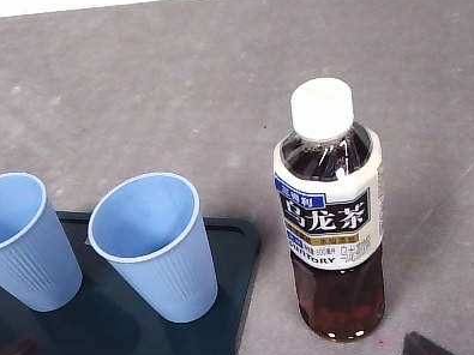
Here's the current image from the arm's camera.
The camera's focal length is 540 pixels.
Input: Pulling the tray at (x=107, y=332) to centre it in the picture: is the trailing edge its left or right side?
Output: Left.
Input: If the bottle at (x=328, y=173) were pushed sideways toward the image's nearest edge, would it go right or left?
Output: Right.
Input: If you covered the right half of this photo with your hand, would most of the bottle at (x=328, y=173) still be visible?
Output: No.
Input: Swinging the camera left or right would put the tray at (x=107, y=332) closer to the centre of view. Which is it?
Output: Left.
